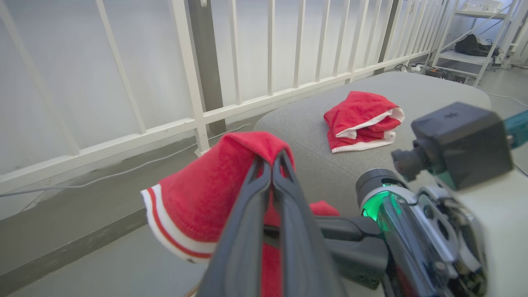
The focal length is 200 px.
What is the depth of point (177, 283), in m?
0.534
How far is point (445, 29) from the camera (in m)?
2.291
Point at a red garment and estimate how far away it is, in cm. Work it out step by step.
Location: (361, 120)
Edge pixels: (359, 91), (369, 148)
Size in pixels = √((369 − 359)² + (148 − 91)²) = 58 px
Real size ≈ 14.4 cm
Depth = focal length × real size ÷ size in pixels = 200 × 14.4 ÷ 58 = 49.7 cm
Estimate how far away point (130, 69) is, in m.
0.794
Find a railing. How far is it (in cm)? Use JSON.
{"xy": [413, 32], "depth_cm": 184.6}
